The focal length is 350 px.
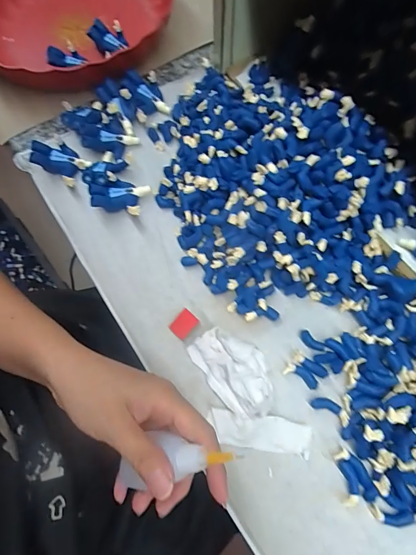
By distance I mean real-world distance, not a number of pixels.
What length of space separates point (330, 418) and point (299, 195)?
0.603ft

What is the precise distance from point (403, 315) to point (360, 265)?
2.03 inches

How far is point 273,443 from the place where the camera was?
0.265m

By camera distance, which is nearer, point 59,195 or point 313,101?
point 313,101

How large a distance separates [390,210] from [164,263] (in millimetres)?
204

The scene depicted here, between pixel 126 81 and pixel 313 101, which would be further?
pixel 126 81

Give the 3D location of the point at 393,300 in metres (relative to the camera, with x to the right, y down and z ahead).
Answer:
(0.151, 0.019, 0.281)

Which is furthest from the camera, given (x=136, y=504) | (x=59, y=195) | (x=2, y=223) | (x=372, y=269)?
(x=2, y=223)

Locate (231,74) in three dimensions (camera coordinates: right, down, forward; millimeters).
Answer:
(26, -223, 378)

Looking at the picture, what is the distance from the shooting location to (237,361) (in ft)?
0.895

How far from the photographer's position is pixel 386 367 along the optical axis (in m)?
0.275

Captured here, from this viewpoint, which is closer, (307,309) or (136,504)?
(136,504)

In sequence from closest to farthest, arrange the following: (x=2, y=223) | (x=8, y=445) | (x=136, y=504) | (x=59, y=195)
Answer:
1. (x=136, y=504)
2. (x=8, y=445)
3. (x=59, y=195)
4. (x=2, y=223)

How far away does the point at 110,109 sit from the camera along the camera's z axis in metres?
0.354

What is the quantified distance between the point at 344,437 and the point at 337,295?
11.4cm

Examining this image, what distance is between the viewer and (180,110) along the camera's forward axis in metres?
0.375

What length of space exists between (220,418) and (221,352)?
5.1 centimetres

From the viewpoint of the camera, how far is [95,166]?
34.5cm

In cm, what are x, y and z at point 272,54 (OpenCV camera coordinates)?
(7.0, -24.5, 37.9)

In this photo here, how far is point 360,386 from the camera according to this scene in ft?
0.890

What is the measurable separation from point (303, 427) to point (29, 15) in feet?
1.793

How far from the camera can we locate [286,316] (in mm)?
302

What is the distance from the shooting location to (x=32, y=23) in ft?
1.405
